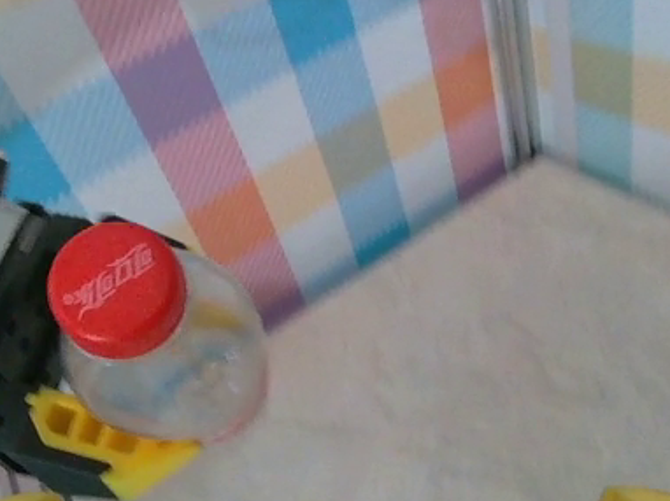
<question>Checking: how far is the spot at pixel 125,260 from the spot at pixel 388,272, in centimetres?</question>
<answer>68.5</answer>
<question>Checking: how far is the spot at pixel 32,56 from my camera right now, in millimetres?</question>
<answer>605</answer>
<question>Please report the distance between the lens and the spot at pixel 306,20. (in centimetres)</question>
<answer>73.1</answer>
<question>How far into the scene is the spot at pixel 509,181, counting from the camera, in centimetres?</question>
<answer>90.8</answer>
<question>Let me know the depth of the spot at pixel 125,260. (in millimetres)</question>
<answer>163</answer>
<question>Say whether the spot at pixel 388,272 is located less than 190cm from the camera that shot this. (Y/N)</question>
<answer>Y.</answer>
